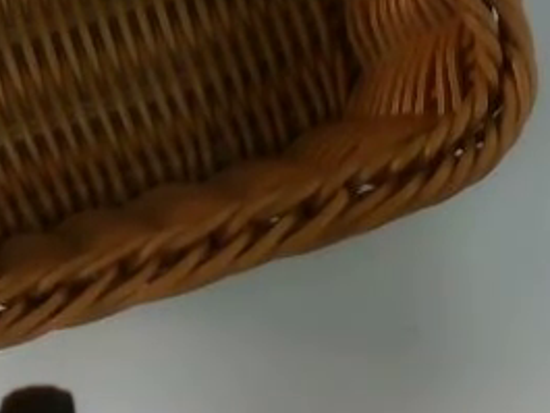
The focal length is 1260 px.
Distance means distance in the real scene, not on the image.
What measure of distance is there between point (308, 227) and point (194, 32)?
85 mm

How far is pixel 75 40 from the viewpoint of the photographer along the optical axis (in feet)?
1.141

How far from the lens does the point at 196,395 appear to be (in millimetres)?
349

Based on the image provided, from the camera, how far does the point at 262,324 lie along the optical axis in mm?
353

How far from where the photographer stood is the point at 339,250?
14.04 inches

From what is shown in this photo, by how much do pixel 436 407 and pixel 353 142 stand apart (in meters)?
0.082

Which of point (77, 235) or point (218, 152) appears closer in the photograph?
point (77, 235)

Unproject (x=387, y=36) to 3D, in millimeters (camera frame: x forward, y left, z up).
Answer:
(334, -29, 45)

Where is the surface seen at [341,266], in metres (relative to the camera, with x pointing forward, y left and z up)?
(0.356, -0.018, -0.017)

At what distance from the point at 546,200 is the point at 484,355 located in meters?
0.047

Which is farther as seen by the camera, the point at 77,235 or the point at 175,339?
the point at 175,339

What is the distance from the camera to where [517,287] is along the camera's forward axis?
359mm

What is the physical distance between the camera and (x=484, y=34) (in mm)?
299

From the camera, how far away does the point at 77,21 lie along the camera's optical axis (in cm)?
34.6

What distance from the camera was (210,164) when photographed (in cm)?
34.5
